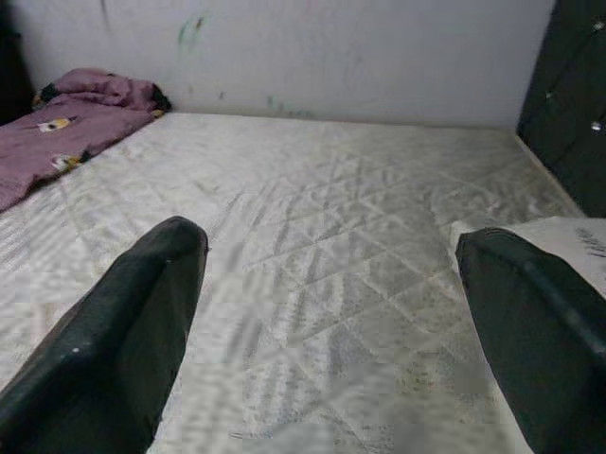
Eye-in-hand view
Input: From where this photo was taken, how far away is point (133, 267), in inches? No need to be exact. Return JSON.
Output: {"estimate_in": 3}
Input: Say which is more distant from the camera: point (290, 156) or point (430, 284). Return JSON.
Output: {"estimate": "point (290, 156)"}
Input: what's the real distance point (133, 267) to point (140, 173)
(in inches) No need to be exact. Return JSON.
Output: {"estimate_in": 42}
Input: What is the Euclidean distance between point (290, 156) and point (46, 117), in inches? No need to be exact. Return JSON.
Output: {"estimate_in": 35}
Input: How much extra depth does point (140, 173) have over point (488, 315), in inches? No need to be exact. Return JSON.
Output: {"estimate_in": 37}
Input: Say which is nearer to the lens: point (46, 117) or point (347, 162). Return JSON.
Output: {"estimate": "point (347, 162)"}
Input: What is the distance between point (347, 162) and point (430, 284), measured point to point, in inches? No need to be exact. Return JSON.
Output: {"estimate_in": 20}
